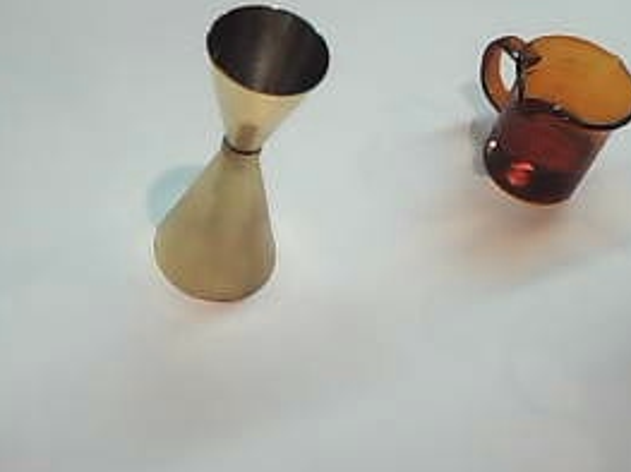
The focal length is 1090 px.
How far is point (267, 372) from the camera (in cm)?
43.2
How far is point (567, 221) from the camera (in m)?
0.520
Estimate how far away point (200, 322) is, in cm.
44.0
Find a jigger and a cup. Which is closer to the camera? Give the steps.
Jigger: at (214, 245), depth ≈ 43.7 cm
Cup: at (572, 94), depth ≈ 49.5 cm
Compare the depths: 43.7 < 49.5
Closer: jigger
